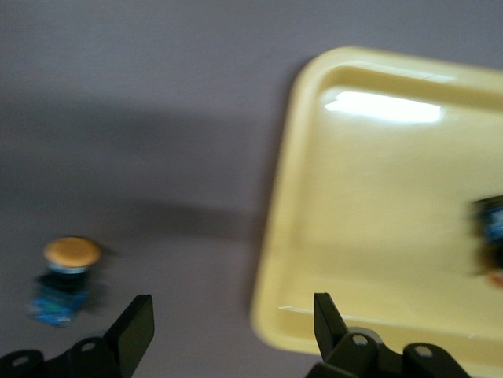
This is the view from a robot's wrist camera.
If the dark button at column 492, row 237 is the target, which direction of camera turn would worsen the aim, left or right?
left

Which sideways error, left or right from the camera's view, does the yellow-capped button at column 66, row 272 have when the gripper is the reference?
left

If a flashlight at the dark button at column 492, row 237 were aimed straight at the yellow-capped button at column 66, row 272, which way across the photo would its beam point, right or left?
left

